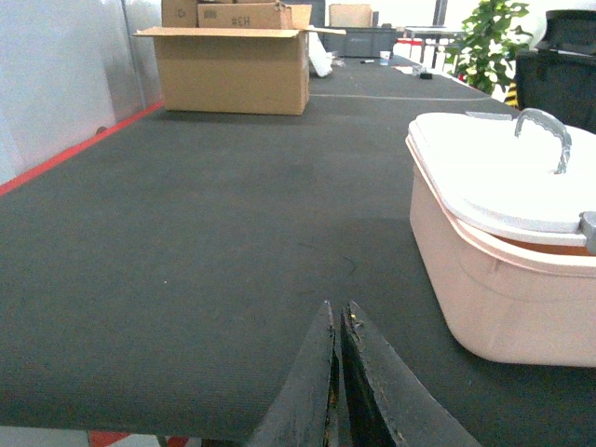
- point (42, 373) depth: 358 millimetres.
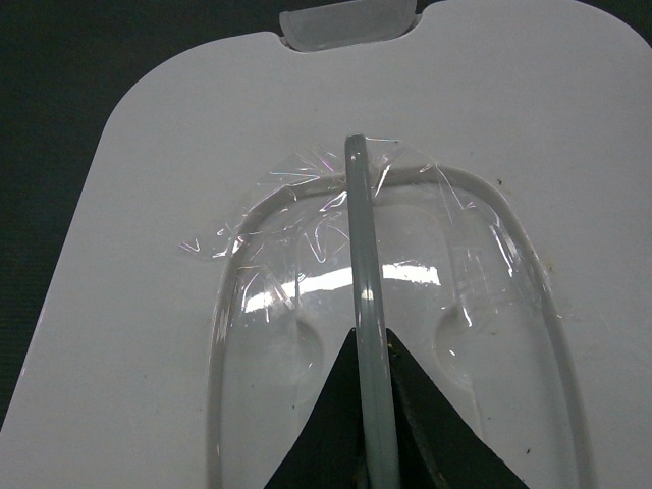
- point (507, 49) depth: 162 millimetres.
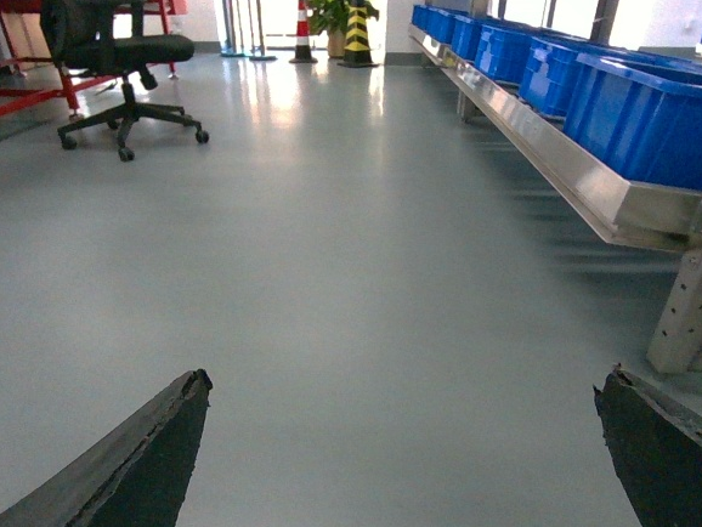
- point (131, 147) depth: 2274 millimetres.
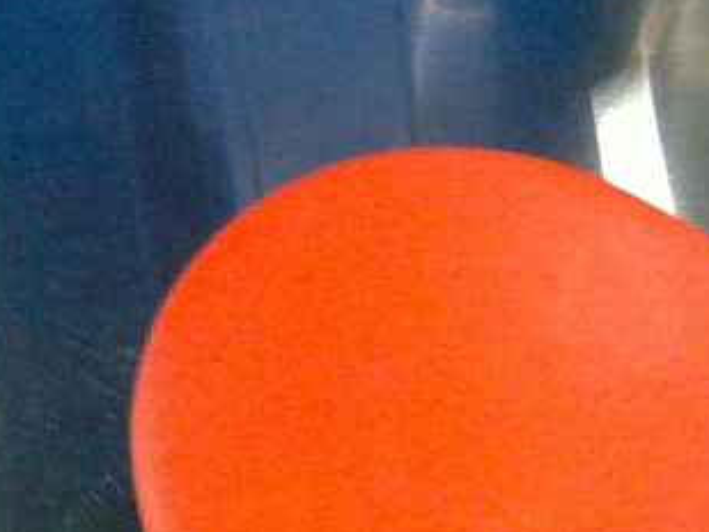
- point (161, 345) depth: 63 millimetres.
